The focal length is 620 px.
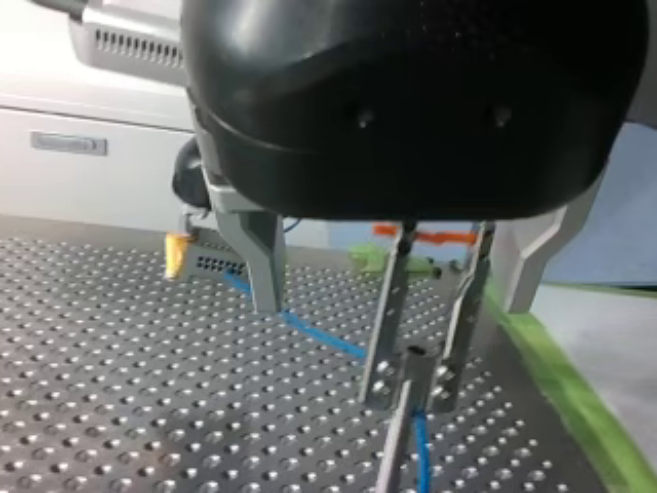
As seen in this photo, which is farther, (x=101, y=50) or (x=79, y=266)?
(x=79, y=266)

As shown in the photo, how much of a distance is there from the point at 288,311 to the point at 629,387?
0.890 feet

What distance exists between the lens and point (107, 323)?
44.2cm

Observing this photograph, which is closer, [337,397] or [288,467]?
[288,467]

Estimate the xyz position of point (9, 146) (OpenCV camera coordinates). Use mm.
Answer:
(-513, -160, 1029)

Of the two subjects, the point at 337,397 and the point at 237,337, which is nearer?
the point at 337,397

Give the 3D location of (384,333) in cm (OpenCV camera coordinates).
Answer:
(1.7, 2.6, 18.7)

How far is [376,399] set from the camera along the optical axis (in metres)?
0.194

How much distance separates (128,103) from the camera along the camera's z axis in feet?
3.549

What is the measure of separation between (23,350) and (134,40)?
0.227m

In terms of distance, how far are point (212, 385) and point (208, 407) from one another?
24mm

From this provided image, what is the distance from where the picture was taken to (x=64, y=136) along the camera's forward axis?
1035mm

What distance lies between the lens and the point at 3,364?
1.226 feet

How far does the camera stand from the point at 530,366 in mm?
473

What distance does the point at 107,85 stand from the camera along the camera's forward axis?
1.167 metres

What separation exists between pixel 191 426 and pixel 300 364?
97mm

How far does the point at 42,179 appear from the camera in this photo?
41.45 inches

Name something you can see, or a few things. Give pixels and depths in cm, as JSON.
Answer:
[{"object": "clip", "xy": [413, 362], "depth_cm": 19.1}, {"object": "slender metal post", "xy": [395, 440], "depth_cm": 20.2}]
